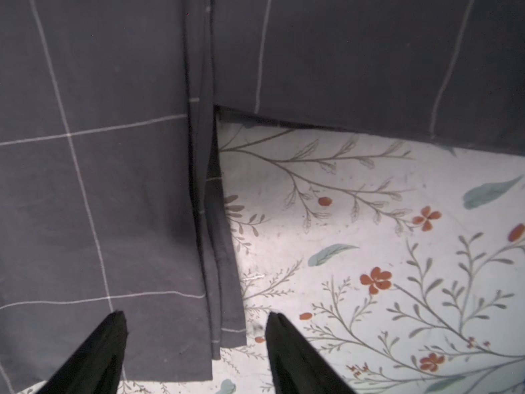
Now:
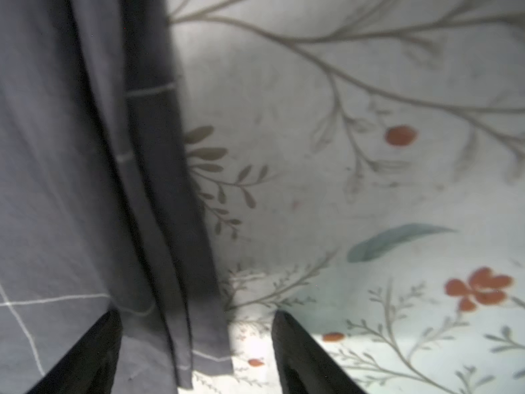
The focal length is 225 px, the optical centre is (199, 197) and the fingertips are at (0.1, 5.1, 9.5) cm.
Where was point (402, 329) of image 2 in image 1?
[343, 307]
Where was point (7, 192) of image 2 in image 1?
[127, 228]
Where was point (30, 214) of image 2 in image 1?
[136, 240]
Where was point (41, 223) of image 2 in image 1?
[140, 246]
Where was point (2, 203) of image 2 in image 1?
[122, 234]
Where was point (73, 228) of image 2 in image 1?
[160, 248]
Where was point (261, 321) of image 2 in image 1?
[263, 307]
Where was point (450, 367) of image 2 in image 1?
[374, 333]
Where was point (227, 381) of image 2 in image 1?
[241, 356]
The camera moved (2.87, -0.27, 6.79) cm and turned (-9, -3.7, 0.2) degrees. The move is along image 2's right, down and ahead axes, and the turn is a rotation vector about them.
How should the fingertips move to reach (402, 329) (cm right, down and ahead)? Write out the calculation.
In image 1: (343, 307)
Lens distortion: small
With the camera's turn undone = (343, 307) rotated by (9, 3.7, -0.2) degrees = (355, 269)
Parallax in y = 269 - 329 = -60 px
Pixels from centre = 269 - 197 = 72 px
Depth = (focal length * move down - pixels from centre * move ahead) / parallax = (225 * (-0.27) - 72 * 6.79) / (-60) = (-60.75 - 488.88) / (-60) = -549.63 / (-60) = 9.2 cm
Right of the camera: about 8.3 cm
Down from the camera: about 5.0 cm
From the fingertips = (right, down, depth) - fingertips = (8.3, 5.0, 9.2) - (0.1, 5.1, 9.5) = (8.2, -0.1, -0.3) cm
If I closed now, would that point be between the fingertips? no
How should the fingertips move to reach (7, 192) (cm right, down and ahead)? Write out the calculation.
In image 1: (127, 228)
Lens distortion: small
With the camera's turn undone = (127, 228) rotated by (9, 3.7, -0.2) degrees = (143, 192)
Parallax in x = 143 - 7 = 136 px
Pixels from centre = 143 - 199 = -56 px
Depth = (focal length * move right - pixels from centre * move ahead) / parallax = (225 * 2.87 - (-56) * 6.79) / 136 = (645.75 - (-380.24)) / 136 = 1025.99 / 136 = 7.5 cm
Right of the camera = (x - centre x) * depth / focal length = (7 - 199) * 7.5 / 225 = -6.4 cm
Down from the camera = (y - centre y) * depth / focal length = (192 - 197) * 7.5 / 225 = -0.2 cm
From the fingertips = (right, down, depth) - fingertips = (-6.4, -0.2, 7.5) - (0.1, 5.1, 9.5) = (-6.5, -5.3, -2.0) cm
If I closed now, would that point be between the fingertips? no
